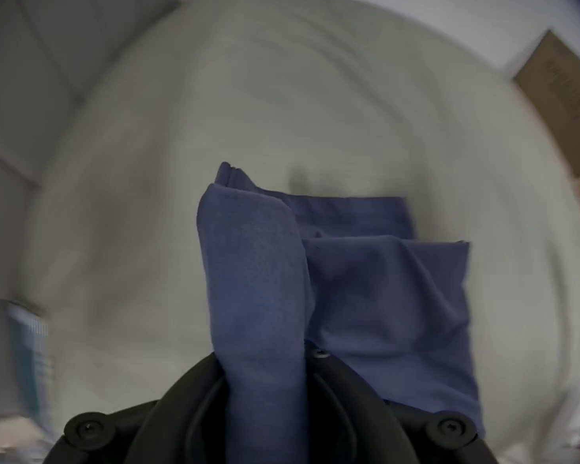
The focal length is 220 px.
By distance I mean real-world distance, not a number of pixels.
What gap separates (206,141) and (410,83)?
1.006 feet

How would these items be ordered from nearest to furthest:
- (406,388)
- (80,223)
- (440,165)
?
(406,388) → (80,223) → (440,165)

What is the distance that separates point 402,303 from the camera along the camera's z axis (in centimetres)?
15.3

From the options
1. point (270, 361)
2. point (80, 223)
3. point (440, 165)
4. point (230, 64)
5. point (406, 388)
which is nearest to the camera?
point (270, 361)

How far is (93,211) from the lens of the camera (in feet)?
0.535

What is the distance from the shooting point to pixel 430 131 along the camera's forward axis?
0.750ft

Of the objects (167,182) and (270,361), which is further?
(167,182)

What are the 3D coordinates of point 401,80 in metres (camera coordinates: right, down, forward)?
(0.170, -0.227, 0.263)

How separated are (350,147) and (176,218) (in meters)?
0.169

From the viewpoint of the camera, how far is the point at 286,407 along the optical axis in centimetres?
7.0

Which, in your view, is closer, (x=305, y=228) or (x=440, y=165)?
(x=305, y=228)

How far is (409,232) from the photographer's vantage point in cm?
17.7

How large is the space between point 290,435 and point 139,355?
134 mm

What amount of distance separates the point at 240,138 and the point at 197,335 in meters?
0.173

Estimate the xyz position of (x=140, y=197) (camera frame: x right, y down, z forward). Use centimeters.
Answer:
(-13.2, -3.4, 17.0)

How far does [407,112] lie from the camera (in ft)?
0.772

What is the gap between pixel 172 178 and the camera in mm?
178

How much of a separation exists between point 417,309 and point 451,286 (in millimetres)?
45

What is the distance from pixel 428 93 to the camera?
10.37 inches

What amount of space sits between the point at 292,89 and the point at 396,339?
0.265m

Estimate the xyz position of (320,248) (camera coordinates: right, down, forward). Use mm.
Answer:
(21, 11, 154)

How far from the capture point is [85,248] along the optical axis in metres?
0.151

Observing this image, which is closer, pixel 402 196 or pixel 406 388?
pixel 406 388
